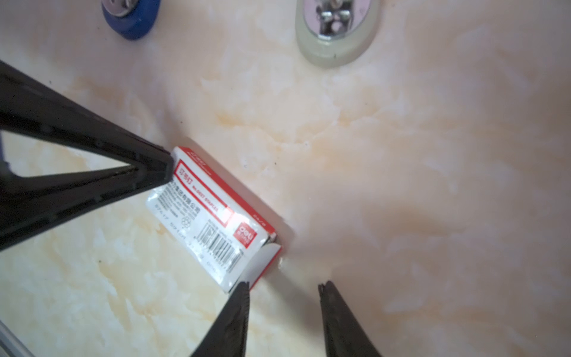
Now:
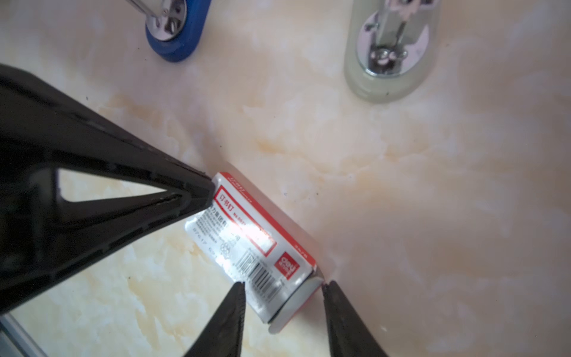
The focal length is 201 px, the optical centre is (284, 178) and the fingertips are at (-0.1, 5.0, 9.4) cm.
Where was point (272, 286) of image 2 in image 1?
[232, 256]
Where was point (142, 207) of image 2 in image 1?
[95, 180]
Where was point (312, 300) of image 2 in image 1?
[271, 266]
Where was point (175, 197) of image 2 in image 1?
[131, 171]
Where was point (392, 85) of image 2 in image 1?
[338, 47]
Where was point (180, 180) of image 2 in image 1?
[132, 151]
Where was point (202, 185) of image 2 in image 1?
[157, 157]
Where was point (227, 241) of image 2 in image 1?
[187, 215]
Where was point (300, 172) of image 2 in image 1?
[258, 143]
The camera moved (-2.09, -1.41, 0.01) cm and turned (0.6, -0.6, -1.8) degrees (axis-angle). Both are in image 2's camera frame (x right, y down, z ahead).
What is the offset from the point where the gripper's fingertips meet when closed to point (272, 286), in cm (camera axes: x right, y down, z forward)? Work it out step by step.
Match in image 1: (232, 256)
Lens distortion: small
With the camera's turn undone = (232, 256) rotated by (-0.6, 0.6, 1.8) degrees = (232, 257)
Shift in x = 232 - 272 = -40 px
Pixels from centre = 232 - 284 = -52 px
Depth = (focal length * move right - pixels from centre * move ahead) / shift = (201 * (-2.09) - (-52) * 0.01) / (-40) = (-420.09 - (-0.52)) / (-40) = -419.57 / (-40) = 10.5 cm
Right of the camera ~ -0.6 cm
Down from the camera ~ 5.3 cm
Offset = (right, down, depth) - fingertips = (-0.6, 5.3, 10.5) - (-0.1, 5.0, 9.4) = (-0.5, 0.3, 1.1) cm
Would closing now pinch that exact spot? maybe
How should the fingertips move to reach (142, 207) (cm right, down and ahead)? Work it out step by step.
Match in image 1: (95, 180)
Lens distortion: small
With the camera's turn undone = (95, 180) rotated by (-0.6, 0.6, 1.8) degrees = (99, 176)
Shift in x = 99 - 142 = -43 px
Pixels from centre = 99 - 284 = -185 px
Depth = (focal length * move right - pixels from centre * move ahead) / shift = (201 * (-2.09) - (-185) * 0.01) / (-43) = (-420.09 - (-1.85)) / (-43) = -418.24 / (-43) = 9.7 cm
Right of the camera = (x - centre x) * depth / focal length = (142 - 284) * 9.7 / 201 = -6.9 cm
Down from the camera = (y - centre y) * depth / focal length = (207 - 178) * 9.7 / 201 = 1.4 cm
Offset = (right, down, depth) - fingertips = (-6.9, 1.4, 9.7) - (-0.1, 5.0, 9.4) = (-6.8, -3.6, 0.3) cm
Would closing now pinch that exact spot? no
